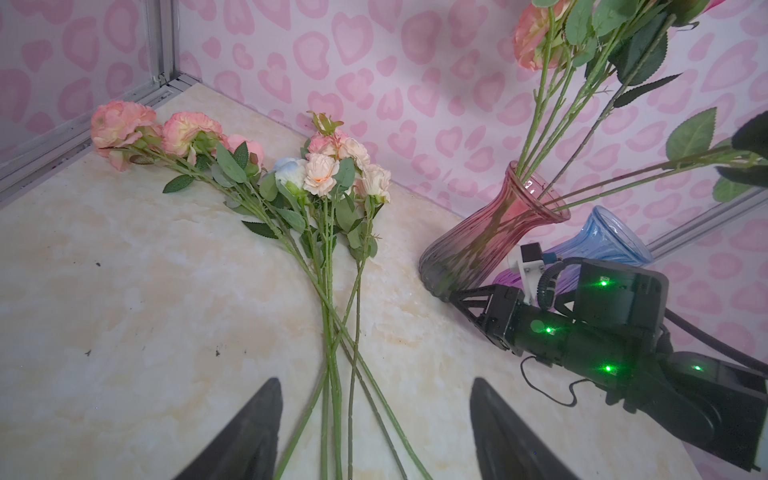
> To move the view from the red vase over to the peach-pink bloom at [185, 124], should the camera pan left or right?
Left.
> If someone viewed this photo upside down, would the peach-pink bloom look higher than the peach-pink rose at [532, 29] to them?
Yes.
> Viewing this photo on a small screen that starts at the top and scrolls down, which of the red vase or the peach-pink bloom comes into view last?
The red vase.
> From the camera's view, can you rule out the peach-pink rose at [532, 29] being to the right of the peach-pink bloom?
No.
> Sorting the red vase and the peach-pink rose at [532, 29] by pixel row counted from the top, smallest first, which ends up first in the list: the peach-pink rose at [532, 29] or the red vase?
The peach-pink rose.
